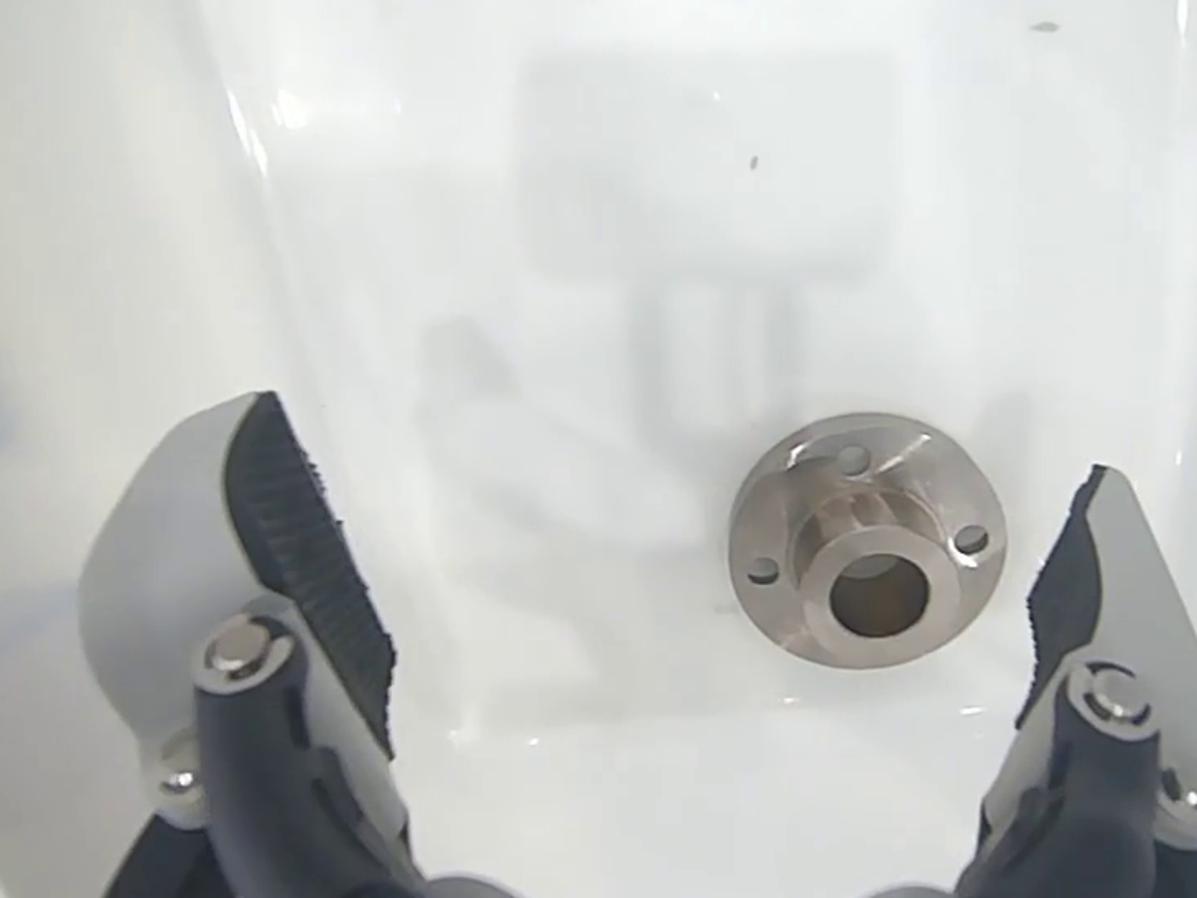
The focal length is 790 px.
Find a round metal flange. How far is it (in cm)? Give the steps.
Location: (865, 528)
Endpoints: (730, 540), (1005, 540)
Span in the image = 1005 − 730 = 275 px
Physical span ≈ 5.4 cm
Distance from the camera = focal length × physical span ÷ span in the image = 790 × 5.4 ÷ 275 = 15.5 cm
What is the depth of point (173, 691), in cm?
8.6
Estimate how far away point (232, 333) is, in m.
0.16
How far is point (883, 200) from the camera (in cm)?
14.4
